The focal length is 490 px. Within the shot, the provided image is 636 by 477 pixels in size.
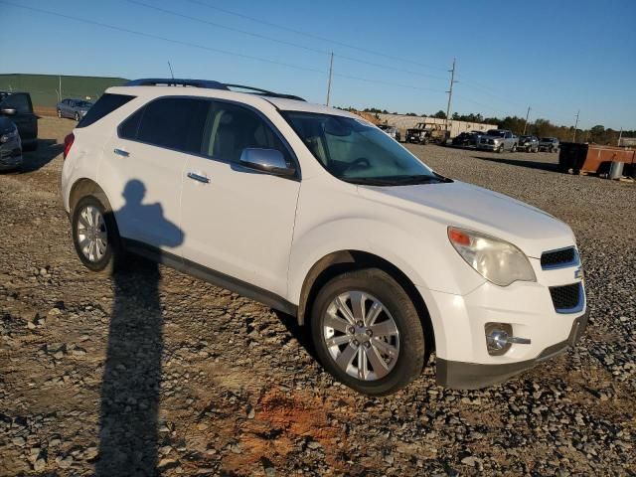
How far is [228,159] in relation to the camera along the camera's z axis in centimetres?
373

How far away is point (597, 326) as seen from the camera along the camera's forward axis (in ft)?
15.0

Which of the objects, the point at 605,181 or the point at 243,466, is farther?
the point at 605,181

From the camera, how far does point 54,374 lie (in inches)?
122

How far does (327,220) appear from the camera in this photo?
10.3ft

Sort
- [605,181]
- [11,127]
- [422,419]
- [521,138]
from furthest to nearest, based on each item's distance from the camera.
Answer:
[521,138], [605,181], [11,127], [422,419]

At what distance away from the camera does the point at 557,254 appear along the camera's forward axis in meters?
2.99

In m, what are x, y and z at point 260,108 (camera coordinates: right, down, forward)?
(-0.43, -0.98, 3.69)

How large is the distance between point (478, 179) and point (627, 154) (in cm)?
891

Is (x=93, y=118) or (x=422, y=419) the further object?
(x=93, y=118)

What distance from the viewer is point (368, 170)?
3602 millimetres

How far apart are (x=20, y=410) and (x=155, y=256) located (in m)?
1.73

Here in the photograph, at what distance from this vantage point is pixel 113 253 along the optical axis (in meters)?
4.56

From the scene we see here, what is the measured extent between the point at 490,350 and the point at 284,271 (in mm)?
1408

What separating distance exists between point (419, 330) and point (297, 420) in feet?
2.92

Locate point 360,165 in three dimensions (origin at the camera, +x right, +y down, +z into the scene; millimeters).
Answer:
(315, -544, 3633)

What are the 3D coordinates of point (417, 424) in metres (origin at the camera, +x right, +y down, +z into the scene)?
(0.60, 1.12, 2.93)

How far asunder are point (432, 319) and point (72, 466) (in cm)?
197

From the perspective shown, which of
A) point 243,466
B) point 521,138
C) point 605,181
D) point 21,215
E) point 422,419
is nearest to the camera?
point 243,466

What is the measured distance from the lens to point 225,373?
3299mm

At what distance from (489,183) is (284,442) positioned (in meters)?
15.0

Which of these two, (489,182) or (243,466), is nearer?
(243,466)

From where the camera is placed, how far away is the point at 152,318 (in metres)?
4.00
